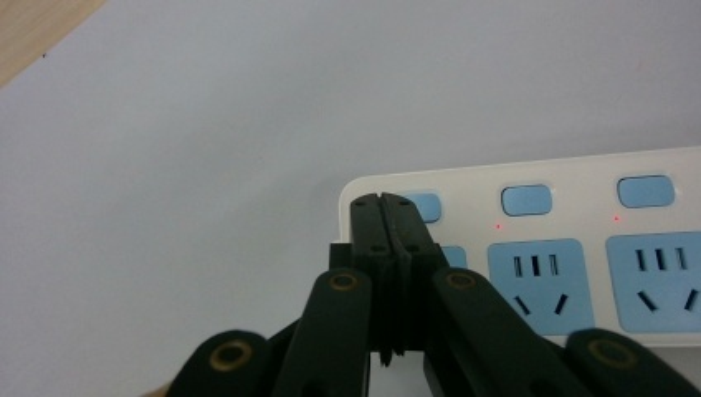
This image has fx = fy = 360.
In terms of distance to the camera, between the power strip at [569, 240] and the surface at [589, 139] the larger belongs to the surface at [589, 139].
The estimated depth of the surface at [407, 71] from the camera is 189 mm.
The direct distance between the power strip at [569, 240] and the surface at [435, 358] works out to 90 mm.
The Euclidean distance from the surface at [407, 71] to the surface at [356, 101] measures 31 mm.
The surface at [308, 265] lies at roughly 179 mm from the camera.
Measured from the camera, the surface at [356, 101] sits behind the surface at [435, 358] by 116 mm.
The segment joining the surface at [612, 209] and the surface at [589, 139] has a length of 50 mm.
